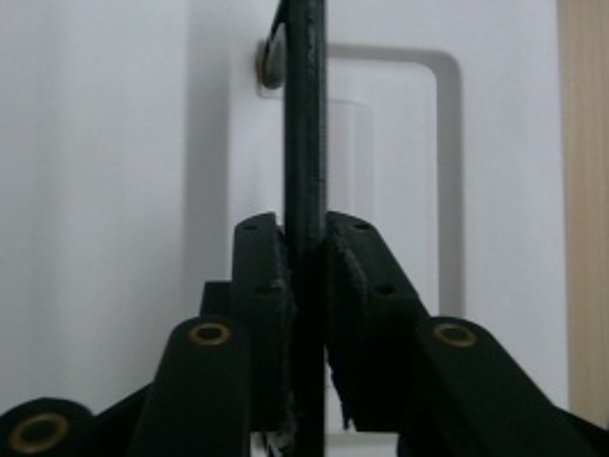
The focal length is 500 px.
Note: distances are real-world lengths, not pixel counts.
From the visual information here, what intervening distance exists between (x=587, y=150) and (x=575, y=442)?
1.019 ft

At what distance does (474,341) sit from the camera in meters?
0.073

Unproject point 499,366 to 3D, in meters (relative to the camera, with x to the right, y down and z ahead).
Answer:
(0.025, 0.018, 0.068)

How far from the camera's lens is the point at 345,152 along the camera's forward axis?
0.144 metres

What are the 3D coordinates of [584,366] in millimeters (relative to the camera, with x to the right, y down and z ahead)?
(167, 83, 317)

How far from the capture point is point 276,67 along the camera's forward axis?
11.7 cm

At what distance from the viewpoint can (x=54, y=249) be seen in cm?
12.4

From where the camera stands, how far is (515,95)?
154mm

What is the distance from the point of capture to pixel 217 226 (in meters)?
0.134

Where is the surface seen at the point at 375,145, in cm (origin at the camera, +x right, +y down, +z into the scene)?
(2.0, -2.4, 14.9)

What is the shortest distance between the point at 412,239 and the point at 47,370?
0.106 meters

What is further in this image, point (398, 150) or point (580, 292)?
point (580, 292)

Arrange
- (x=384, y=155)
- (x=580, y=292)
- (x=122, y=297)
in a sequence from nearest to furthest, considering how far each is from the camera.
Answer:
(x=122, y=297)
(x=384, y=155)
(x=580, y=292)

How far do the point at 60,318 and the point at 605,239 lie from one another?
316mm

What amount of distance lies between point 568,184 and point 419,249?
21.4 cm

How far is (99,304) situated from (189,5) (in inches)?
3.36

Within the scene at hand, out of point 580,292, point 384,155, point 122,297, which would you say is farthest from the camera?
point 580,292

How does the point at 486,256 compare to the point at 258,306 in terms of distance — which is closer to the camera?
the point at 258,306

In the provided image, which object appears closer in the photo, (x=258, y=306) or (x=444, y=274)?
(x=258, y=306)

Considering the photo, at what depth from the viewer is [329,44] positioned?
145 mm

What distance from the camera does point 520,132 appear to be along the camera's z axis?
153 mm

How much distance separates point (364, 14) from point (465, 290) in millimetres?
85

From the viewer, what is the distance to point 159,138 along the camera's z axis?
0.132 metres
